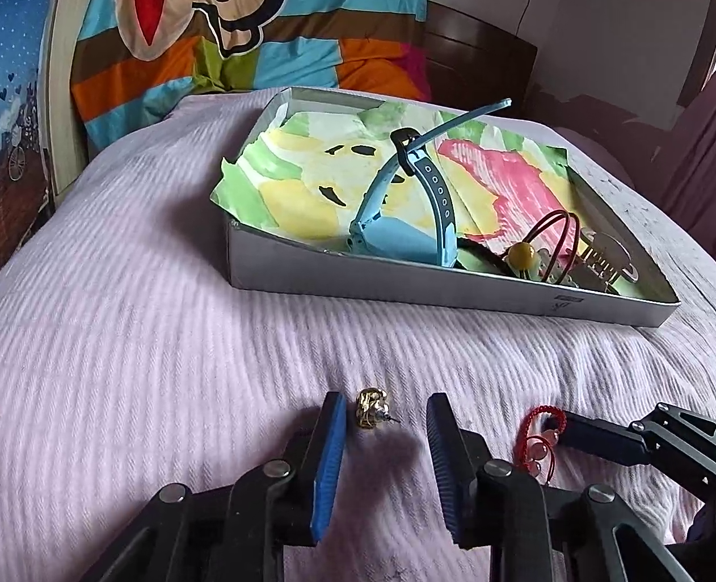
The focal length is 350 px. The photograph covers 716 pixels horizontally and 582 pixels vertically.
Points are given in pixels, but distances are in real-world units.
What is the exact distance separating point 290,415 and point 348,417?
0.070 feet

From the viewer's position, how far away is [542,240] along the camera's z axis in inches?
10.29

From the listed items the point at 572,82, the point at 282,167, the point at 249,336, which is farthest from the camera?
the point at 572,82

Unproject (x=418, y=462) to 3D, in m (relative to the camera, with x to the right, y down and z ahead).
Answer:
(0.021, 0.060, 0.111)

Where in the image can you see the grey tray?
[392, 283]

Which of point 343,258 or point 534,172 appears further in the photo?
point 534,172

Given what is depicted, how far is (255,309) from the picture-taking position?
0.145 m

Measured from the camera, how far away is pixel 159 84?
2.657ft

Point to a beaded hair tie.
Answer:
[522,255]

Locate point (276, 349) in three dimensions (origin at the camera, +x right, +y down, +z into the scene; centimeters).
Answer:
(-3.1, 2.2, 13.0)

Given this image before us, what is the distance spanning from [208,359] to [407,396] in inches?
2.96

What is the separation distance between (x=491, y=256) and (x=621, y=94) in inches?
55.55

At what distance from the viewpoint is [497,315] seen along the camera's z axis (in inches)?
7.03

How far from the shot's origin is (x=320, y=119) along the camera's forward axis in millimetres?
312

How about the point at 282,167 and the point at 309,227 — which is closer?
the point at 309,227

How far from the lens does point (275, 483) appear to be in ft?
0.226

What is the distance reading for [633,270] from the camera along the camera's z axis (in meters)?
0.215

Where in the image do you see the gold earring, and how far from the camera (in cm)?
(372, 408), 11.9 cm

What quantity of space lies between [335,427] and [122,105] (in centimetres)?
122.7

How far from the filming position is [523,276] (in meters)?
0.203

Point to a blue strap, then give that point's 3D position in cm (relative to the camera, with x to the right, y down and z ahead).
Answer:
(437,198), at (3.6, -4.3, 15.4)
